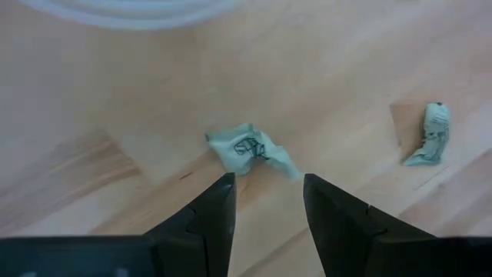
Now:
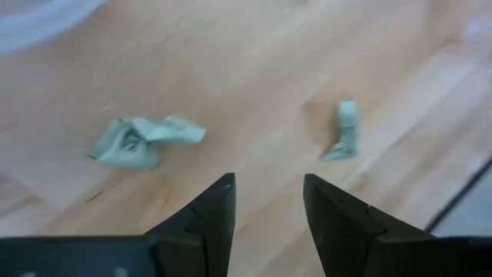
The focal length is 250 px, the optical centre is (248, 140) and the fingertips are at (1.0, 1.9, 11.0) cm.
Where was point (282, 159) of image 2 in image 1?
[361, 160]
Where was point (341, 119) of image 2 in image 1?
[426, 124]
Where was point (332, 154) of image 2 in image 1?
[413, 159]
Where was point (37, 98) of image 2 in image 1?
[155, 77]
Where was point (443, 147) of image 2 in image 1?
out of view
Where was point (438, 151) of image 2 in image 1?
out of view
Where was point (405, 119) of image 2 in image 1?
out of view
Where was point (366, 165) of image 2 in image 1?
[447, 175]
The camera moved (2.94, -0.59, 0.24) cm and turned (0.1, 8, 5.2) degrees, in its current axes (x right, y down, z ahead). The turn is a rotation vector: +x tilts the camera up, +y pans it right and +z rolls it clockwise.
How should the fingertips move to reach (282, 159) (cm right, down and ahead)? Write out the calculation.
Same point in image 1: (361, 160)
Lens distortion: small
Without the rotation = (361, 160) rotated by (-0.1, -8, -5.2) degrees = (323, 151)
Parallax in x = 323 - 282 = 41 px
Pixels from centre = 323 - 248 = 75 px
Depth = (focal length * move right - pixels from centre * move ahead) / parallax = (250 * 2.94 - 75 * 0.24) / 41 = (735 - 18) / 41 = 717 / 41 = 17.5 cm
Right of the camera = (x - centre x) * depth / focal length = (282 - 248) * 17.5 / 250 = 2.4 cm
Down from the camera = (y - centre y) * depth / focal length = (159 - 140) * 17.5 / 250 = 1.3 cm
Offset = (right, down, depth) - fingertips = (2.4, 1.3, 17.5) - (1.0, 1.9, 11.0) = (1.4, -0.6, 6.5) cm
Between the fingers? no
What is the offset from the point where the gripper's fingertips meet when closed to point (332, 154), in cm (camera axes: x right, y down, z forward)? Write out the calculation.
Same point in image 1: (413, 159)
Lens distortion: small
Without the rotation = (413, 159) rotated by (-0.1, -8, -5.2) degrees = (368, 146)
Parallax in x = 368 - 332 = 36 px
Pixels from centre = 368 - 248 = 120 px
Depth = (focal length * move right - pixels from centre * move ahead) / parallax = (250 * 2.94 - 120 * 0.24) / 36 = (735 - 28.8) / 36 = 706.2 / 36 = 19.6 cm
Right of the camera = (x - centre x) * depth / focal length = (332 - 248) * 19.6 / 250 = 6.6 cm
Down from the camera = (y - centre y) * depth / focal length = (154 - 140) * 19.6 / 250 = 1.1 cm
Offset = (right, down, depth) - fingertips = (6.6, 1.1, 19.6) - (1.0, 1.9, 11.0) = (5.6, -0.8, 8.6) cm
Between the fingers? no
